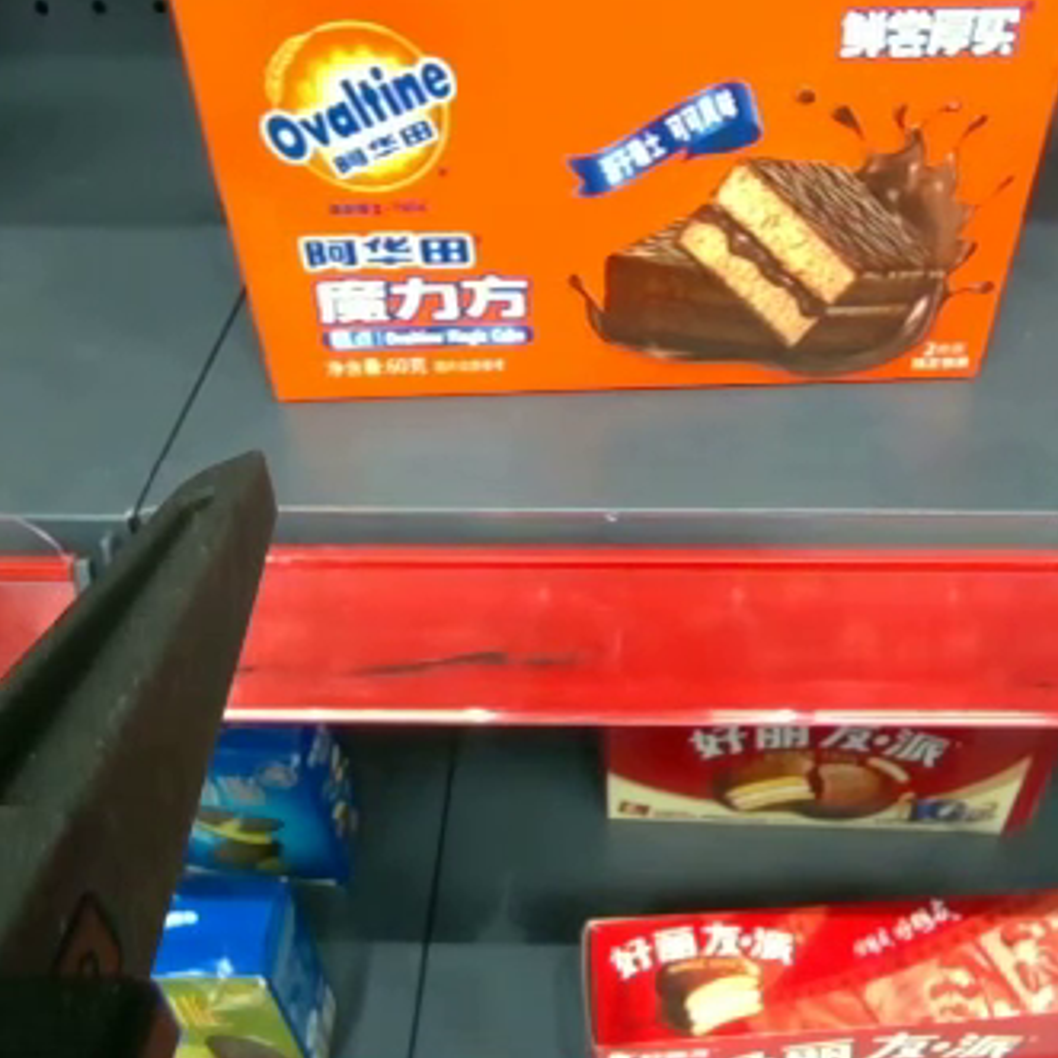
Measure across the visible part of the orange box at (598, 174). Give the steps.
Real size: about 17.6 cm
Opposite edges: (215, 174), (1034, 174)
Apparent size = 1034 - 215 = 819 px
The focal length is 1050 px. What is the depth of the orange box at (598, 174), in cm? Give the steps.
Distance = focal length * real size / apparent size = 1050 * 17.6 / 819 = 22.6 cm
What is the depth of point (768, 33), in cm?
20.5
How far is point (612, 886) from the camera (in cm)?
60.9
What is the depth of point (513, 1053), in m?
0.541
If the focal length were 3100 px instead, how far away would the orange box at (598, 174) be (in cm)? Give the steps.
Distance = focal length * real size / apparent size = 3100 * 17.6 / 819 = 66.6 cm
